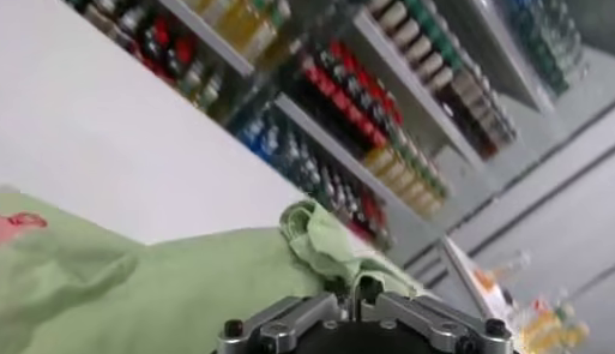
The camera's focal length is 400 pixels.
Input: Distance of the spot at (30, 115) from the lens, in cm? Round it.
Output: 32 cm
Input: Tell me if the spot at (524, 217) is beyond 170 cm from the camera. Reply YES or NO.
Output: YES
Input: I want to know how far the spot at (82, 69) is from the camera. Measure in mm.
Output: 411 mm
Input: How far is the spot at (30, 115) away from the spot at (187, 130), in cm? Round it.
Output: 19 cm
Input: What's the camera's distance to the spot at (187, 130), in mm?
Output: 493 mm
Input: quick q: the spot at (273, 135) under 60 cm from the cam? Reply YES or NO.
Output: NO
